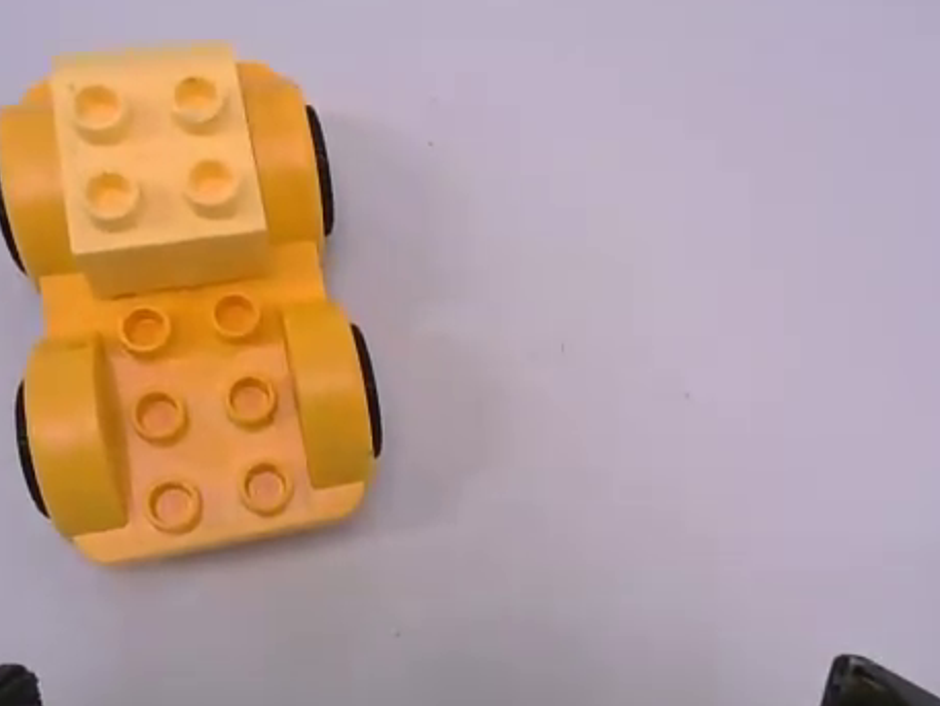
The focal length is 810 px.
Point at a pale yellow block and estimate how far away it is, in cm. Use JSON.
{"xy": [159, 165], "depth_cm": 13.7}
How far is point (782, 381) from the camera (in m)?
0.189
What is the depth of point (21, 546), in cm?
15.5
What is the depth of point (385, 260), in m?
0.181
